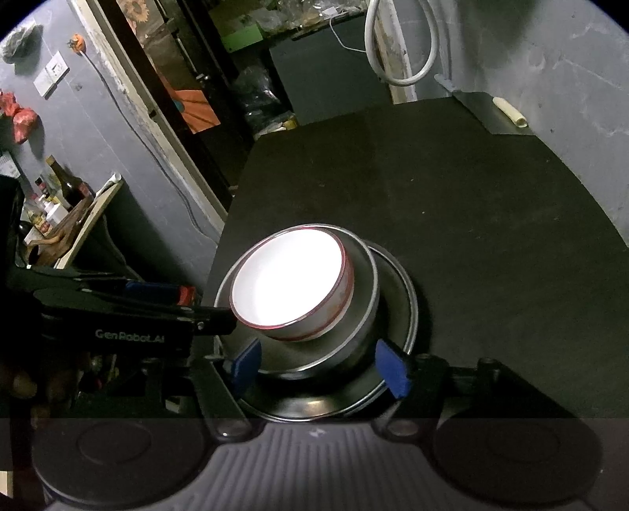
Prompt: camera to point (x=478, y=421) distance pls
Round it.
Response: Point (x=478, y=421) lies at roughly 2 inches from the camera.

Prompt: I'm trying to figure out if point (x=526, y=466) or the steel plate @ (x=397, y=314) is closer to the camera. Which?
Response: Looking at point (x=526, y=466) and the steel plate @ (x=397, y=314), what sits nearer the lens is point (x=526, y=466).

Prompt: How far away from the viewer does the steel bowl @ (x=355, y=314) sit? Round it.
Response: From the lens, the steel bowl @ (x=355, y=314) is about 7 inches away.

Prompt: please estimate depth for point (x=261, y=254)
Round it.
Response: Along the camera's viewing axis, point (x=261, y=254) is 9 inches out.

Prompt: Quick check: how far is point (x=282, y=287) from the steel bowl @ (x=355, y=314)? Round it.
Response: The distance of point (x=282, y=287) from the steel bowl @ (x=355, y=314) is about 2 inches.

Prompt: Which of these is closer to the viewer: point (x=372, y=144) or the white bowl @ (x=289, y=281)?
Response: Point (x=372, y=144) and the white bowl @ (x=289, y=281) differ in depth, and the closer of them is the white bowl @ (x=289, y=281).

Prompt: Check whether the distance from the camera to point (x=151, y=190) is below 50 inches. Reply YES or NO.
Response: YES

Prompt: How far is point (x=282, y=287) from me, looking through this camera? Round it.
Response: The distance between the lens and point (x=282, y=287) is 7 inches.

